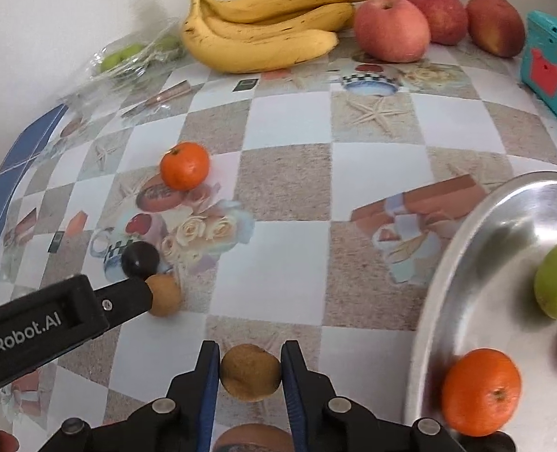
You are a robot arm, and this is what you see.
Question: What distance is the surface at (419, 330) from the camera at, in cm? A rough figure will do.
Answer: 10 centimetres.

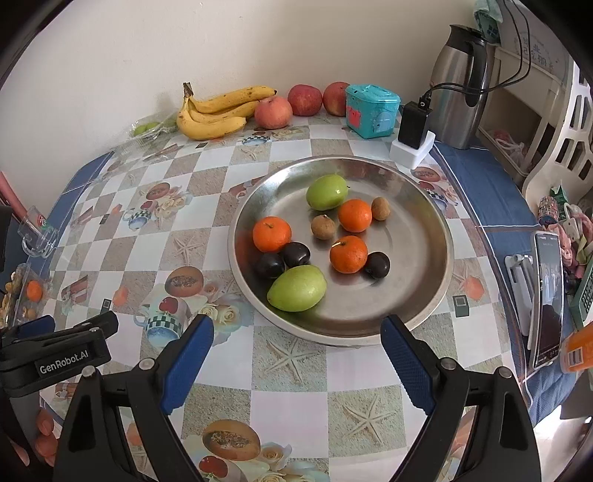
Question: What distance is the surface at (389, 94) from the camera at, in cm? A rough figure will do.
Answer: 28 centimetres.

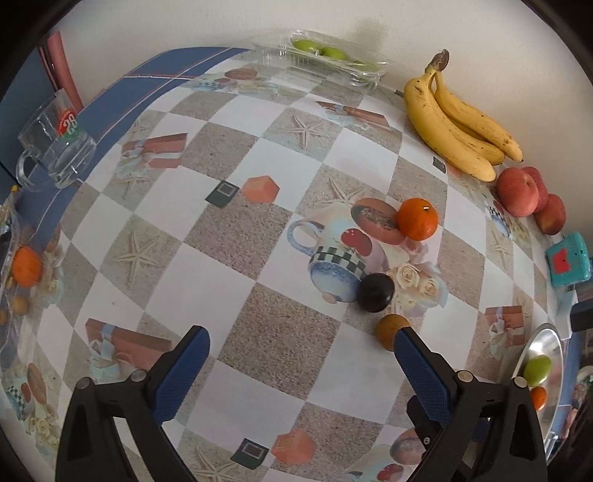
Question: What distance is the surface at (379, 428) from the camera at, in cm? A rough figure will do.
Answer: 13 centimetres.

